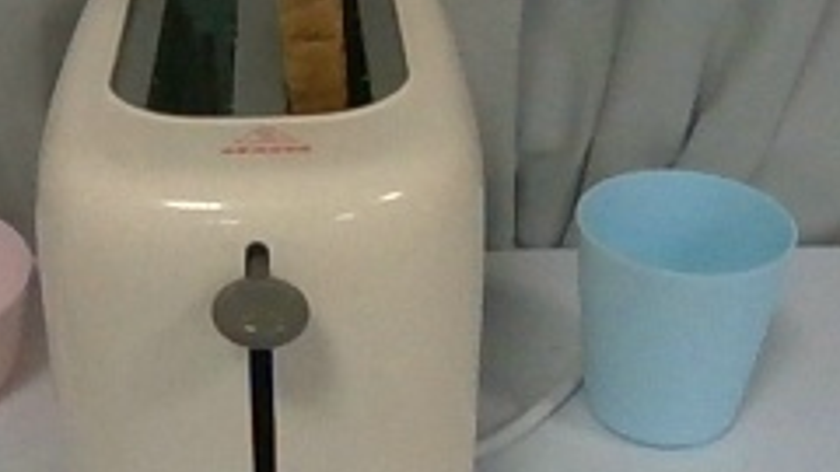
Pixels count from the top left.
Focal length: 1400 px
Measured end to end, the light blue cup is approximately 10 cm.
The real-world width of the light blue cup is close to 6 cm.
